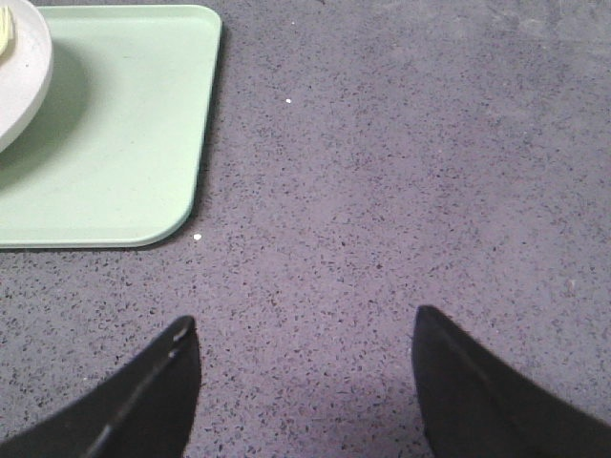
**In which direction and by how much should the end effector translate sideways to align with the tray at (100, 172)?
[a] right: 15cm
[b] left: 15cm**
b

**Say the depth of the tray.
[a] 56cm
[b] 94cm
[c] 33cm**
c

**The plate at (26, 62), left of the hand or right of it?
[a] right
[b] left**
b

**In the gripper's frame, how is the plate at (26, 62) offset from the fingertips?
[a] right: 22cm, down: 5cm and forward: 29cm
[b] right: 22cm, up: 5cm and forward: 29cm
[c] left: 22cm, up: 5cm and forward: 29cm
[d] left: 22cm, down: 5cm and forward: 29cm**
c

